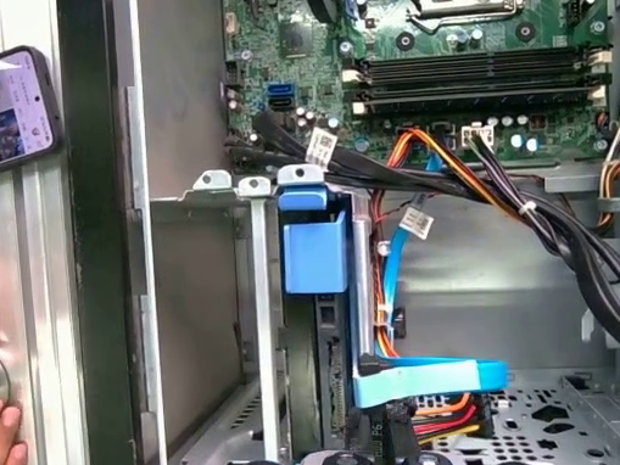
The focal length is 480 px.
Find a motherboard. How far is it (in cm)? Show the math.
Location: (363, 39)
Opposite edges: (225, 52), (609, 52)
Size in pixels = 609 - 225 = 384 px
Real size ≈ 23.9 cm
Depth = focal length · real size / size in pixels = 480 · 23.9 / 384 = 29.9 cm
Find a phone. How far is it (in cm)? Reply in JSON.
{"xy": [9, 108], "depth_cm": 34.7}
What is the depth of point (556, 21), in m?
0.298
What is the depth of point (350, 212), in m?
0.193
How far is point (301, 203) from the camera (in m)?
0.176
